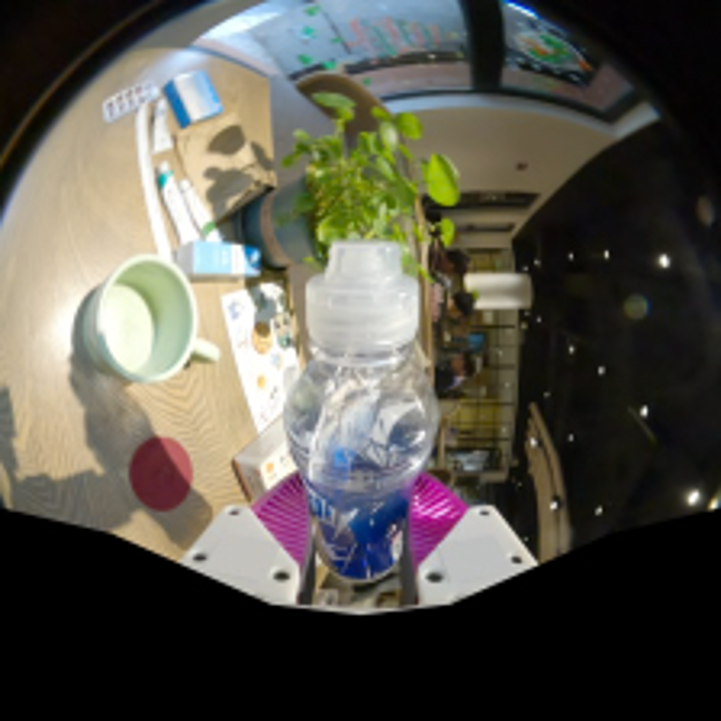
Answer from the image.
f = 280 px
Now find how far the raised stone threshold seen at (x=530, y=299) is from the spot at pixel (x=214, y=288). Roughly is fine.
This photo doesn't show any raised stone threshold.
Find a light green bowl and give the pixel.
(x=140, y=320)
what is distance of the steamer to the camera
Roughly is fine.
I don't see any steamer in this image.
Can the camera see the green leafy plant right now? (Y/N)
Y
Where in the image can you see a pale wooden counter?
(x=201, y=413)
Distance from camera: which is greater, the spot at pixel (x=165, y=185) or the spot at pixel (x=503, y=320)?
The spot at pixel (x=503, y=320)
